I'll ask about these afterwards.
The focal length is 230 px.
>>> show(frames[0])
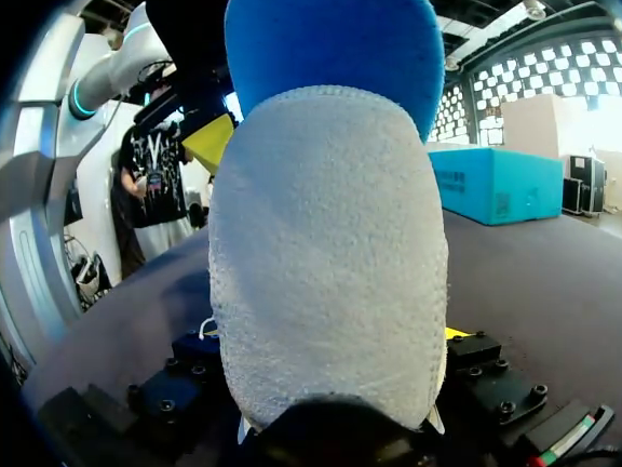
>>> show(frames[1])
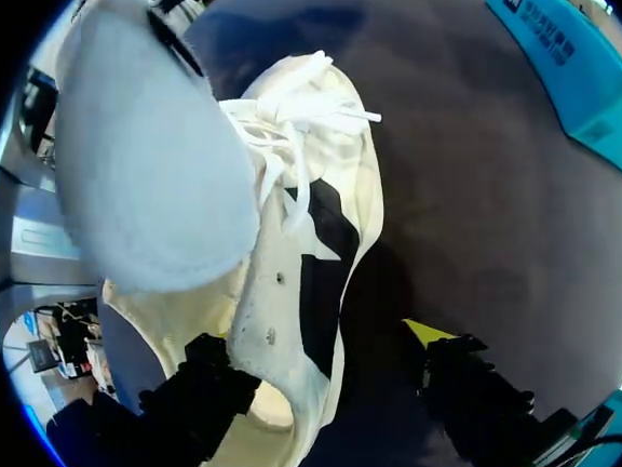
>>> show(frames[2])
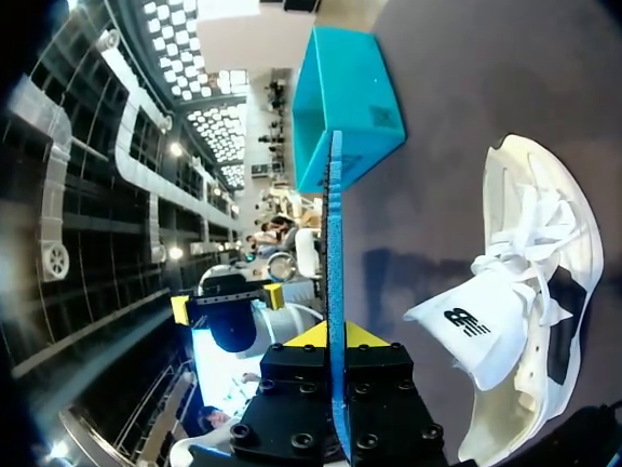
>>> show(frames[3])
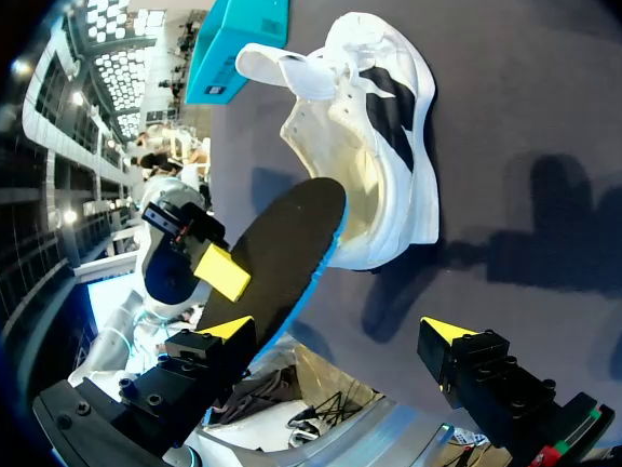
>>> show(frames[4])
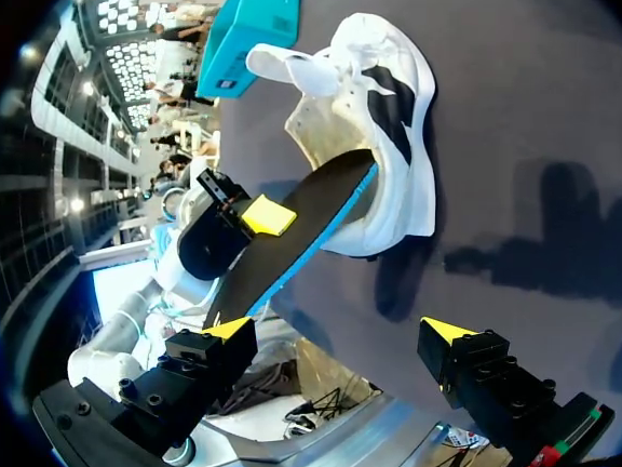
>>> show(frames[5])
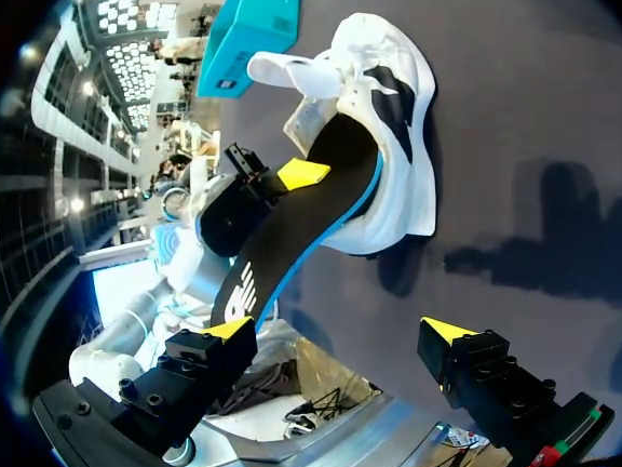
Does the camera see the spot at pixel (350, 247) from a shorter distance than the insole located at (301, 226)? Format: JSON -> {"result": false}
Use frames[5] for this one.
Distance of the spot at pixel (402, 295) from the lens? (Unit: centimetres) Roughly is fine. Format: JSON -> {"result_cm": 25}
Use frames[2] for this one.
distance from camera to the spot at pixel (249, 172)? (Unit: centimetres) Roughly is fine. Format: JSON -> {"result_cm": 798}
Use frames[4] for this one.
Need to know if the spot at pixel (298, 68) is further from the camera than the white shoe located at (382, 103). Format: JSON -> {"result": false}
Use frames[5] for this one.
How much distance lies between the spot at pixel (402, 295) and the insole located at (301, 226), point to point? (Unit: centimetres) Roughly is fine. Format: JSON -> {"result_cm": 18}
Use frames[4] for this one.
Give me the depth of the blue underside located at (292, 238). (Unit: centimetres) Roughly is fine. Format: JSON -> {"result_cm": 15}
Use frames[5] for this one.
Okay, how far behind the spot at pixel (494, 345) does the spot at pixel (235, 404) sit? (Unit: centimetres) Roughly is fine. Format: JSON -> {"result_cm": 228}
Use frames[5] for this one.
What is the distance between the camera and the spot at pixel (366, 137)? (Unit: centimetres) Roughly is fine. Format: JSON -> {"result_cm": 17}
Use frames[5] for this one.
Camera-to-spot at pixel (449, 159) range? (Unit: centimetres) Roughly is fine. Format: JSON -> {"result_cm": 18}
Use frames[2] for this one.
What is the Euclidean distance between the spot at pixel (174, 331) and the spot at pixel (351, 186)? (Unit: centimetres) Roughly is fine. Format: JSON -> {"result_cm": 838}
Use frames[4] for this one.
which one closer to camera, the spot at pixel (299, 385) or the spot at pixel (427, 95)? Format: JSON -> {"result": "spot at pixel (427, 95)"}
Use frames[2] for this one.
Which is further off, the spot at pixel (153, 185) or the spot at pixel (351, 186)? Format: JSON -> {"result": "spot at pixel (153, 185)"}
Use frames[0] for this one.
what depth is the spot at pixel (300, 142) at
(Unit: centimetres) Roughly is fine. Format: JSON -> {"result_cm": 5}
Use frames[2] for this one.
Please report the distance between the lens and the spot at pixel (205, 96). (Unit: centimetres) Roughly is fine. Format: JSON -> {"result_cm": 651}
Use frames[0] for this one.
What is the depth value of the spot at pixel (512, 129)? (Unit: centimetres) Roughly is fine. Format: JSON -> {"result_cm": 322}
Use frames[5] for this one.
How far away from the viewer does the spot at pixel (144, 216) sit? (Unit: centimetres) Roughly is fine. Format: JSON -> {"result_cm": 458}
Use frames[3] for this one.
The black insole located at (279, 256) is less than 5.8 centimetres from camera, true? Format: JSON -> {"result": false}
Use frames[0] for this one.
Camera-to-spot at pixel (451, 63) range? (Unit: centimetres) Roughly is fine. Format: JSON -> {"result_cm": 400}
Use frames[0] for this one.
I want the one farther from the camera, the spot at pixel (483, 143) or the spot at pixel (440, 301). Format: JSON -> {"result": "spot at pixel (483, 143)"}
